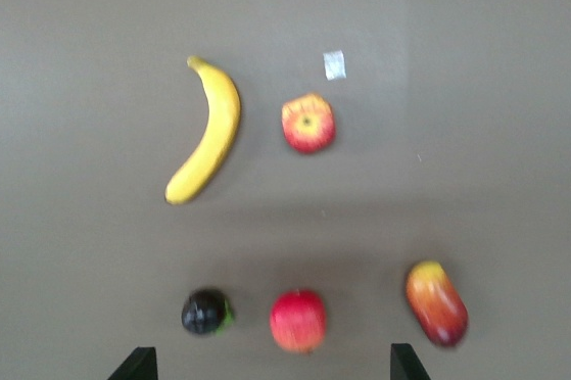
- If the picture were reflected across its vertical centre line, is the banana then to the left or right of the apple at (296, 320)?
= right
- Suppose the banana gets flicked horizontally so it leaves the picture as soon as possible. Does it go left or right?
= left
- In a NumPy image array indexed as img[row, col] with row 0 at the top, is the row index of the banana larger than that of the small dark purple fruit at (206, 310)?
= no
- If the arms must not cross, with one working from the image's left and the other from its right, which object goes to the left arm, the small dark purple fruit at (206, 310) or the apple?
= the small dark purple fruit
